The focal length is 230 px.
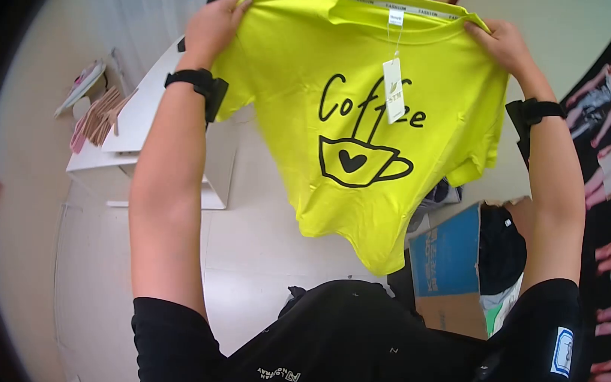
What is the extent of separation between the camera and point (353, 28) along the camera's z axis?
0.883 feet

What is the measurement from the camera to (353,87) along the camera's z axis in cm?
37.1

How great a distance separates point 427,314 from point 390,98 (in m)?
0.892

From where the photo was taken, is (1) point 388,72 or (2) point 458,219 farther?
(2) point 458,219

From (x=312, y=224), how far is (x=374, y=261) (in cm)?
20.5

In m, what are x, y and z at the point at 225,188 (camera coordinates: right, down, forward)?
(-0.530, -0.020, 1.477)

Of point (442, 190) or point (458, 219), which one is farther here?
point (442, 190)

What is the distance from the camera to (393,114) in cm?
34.1

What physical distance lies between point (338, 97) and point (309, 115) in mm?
74

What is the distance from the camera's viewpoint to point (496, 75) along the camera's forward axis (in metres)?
0.237

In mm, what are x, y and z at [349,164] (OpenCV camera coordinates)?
(96, -60, 503)

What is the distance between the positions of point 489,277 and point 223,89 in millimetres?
885

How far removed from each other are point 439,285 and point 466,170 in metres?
0.532

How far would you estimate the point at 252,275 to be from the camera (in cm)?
136.6

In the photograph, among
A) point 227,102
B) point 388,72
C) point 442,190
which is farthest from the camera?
point 442,190

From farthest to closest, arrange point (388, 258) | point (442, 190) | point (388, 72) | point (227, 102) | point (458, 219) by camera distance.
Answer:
point (442, 190) > point (458, 219) > point (388, 258) > point (227, 102) > point (388, 72)

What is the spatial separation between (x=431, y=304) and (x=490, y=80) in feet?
2.795

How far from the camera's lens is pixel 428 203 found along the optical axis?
3.802ft

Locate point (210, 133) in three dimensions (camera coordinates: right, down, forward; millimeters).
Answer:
(-675, -406, 1503)

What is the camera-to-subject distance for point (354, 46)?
299 millimetres

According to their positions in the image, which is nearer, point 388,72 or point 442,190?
point 388,72

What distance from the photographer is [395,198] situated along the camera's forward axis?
497 millimetres

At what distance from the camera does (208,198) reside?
1.267m
